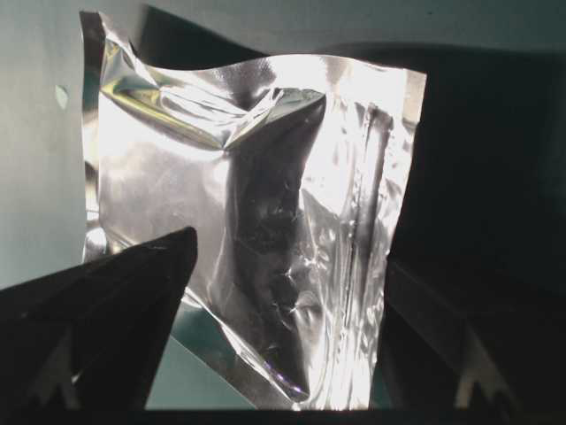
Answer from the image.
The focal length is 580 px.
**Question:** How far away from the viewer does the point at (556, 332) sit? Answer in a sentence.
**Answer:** The distance from the camera to the point at (556, 332) is 8.3cm.

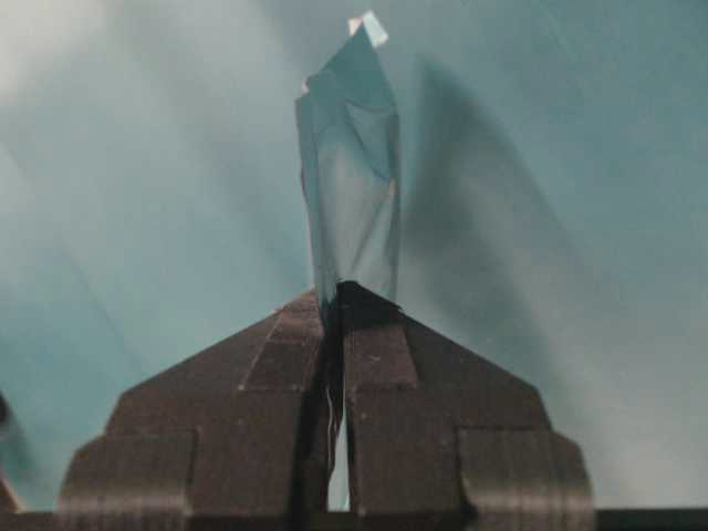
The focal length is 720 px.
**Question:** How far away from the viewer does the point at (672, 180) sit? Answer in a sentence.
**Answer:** The distance from the camera to the point at (672, 180) is 26.1cm.

